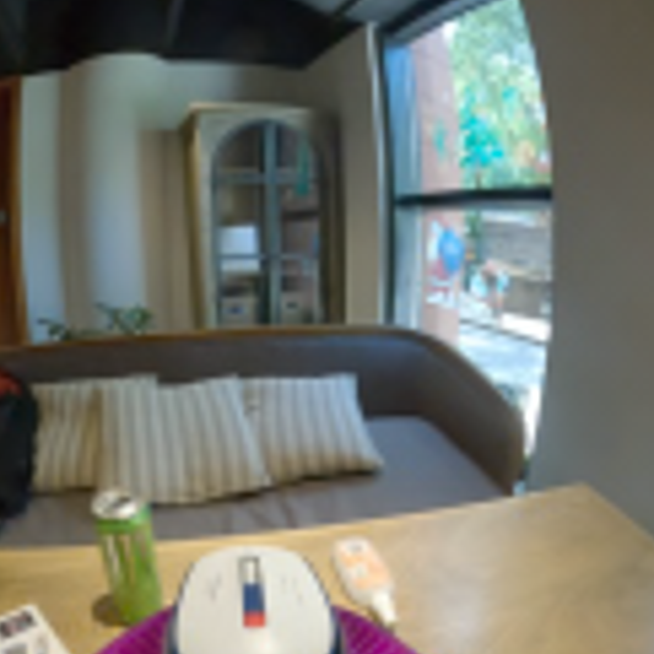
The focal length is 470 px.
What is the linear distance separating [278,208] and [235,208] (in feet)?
0.782

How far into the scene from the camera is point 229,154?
2518 mm

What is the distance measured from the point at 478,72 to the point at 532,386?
1388 millimetres

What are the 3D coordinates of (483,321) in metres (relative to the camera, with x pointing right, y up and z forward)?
(0.687, 0.049, 1.999)

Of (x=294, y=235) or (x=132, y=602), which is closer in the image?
(x=132, y=602)

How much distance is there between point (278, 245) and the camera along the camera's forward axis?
262.1 cm

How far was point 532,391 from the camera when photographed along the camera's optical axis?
1.737m

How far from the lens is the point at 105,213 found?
255.3 cm

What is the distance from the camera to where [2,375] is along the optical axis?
1.294m

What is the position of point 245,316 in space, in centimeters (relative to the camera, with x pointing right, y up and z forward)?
(-44.7, 6.8, 263.2)

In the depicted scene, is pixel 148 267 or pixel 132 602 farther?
pixel 148 267

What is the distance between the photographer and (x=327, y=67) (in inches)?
108.94

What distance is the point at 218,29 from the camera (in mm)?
2455

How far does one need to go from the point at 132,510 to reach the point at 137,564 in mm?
59

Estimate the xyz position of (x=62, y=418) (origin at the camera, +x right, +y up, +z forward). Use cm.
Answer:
(-78.9, -25.1, 124.2)

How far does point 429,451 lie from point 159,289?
2050mm

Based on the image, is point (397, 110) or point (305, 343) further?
point (397, 110)

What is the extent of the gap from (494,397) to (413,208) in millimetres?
1325

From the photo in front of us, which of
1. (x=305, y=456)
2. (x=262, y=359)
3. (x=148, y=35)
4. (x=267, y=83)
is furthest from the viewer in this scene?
(x=267, y=83)

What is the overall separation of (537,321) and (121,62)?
109.03 inches

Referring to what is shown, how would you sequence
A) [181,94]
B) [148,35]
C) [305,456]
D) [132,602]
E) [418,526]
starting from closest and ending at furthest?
[132,602] < [418,526] < [305,456] < [148,35] < [181,94]

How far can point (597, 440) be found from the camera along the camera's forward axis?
1.196 meters

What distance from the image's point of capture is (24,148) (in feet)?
7.607
